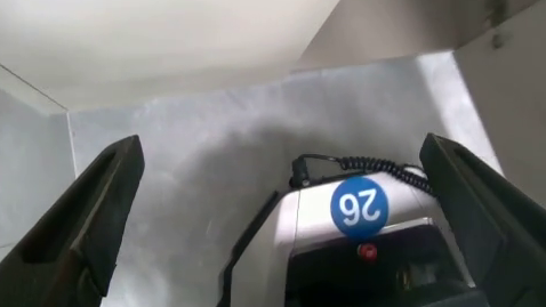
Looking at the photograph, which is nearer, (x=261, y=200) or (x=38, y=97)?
(x=38, y=97)

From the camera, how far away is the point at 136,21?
1.270 ft

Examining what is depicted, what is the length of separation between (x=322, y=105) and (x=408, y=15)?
317mm

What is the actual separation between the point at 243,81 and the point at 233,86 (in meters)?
0.03

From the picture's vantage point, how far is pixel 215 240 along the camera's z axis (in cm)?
77.9

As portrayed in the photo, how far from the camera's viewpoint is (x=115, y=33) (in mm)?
404

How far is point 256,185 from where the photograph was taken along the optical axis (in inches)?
31.85

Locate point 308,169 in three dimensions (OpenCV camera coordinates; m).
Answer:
(0.059, 0.028, 0.629)

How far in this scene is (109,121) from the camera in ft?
2.50

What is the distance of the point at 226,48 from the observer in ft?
1.68

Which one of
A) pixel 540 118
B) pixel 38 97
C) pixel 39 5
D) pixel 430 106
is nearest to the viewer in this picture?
pixel 39 5

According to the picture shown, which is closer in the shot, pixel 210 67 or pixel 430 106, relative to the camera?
pixel 210 67

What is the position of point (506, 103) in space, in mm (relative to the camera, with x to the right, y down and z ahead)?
(484, -104, 795)

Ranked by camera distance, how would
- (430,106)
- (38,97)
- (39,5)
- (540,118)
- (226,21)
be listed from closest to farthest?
(39,5)
(226,21)
(38,97)
(540,118)
(430,106)

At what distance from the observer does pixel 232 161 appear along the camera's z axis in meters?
0.80

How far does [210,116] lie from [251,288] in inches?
15.35

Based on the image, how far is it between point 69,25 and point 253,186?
50.9cm

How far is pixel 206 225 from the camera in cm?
77.8

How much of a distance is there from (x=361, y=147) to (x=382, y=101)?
0.12 meters

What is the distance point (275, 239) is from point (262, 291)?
0.267 ft

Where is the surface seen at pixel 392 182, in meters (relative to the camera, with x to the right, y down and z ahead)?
(0.191, 0.047, 0.609)

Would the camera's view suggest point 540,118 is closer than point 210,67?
No

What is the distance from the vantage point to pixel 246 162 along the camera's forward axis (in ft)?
2.66
